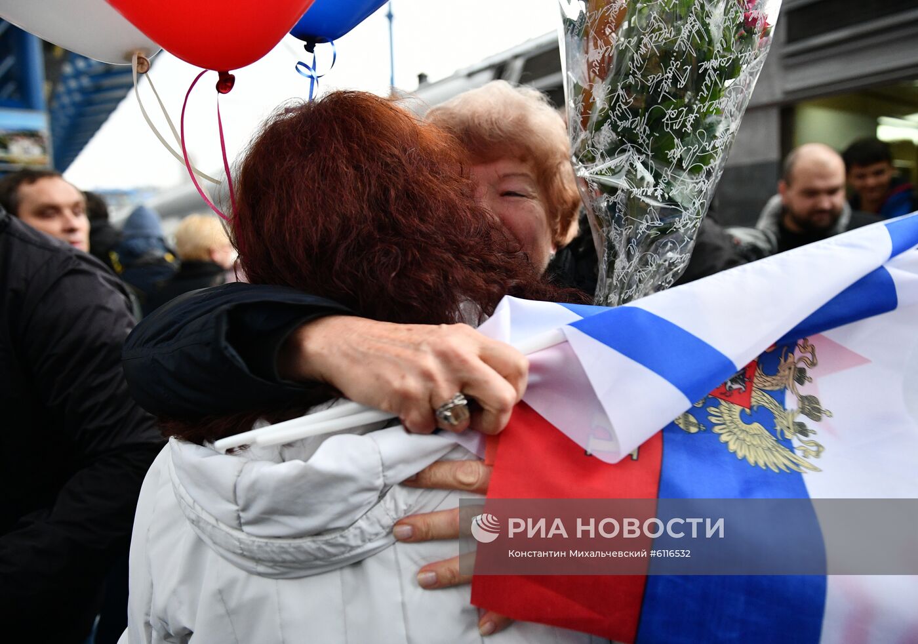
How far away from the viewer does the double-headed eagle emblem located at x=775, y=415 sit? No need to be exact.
77 centimeters
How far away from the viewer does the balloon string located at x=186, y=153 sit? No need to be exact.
97 centimeters
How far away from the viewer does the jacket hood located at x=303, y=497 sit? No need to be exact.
69 centimeters
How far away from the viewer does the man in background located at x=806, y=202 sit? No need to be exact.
226 centimeters
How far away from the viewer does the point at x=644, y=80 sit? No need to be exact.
86 centimeters
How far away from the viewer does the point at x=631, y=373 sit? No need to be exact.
73 centimeters
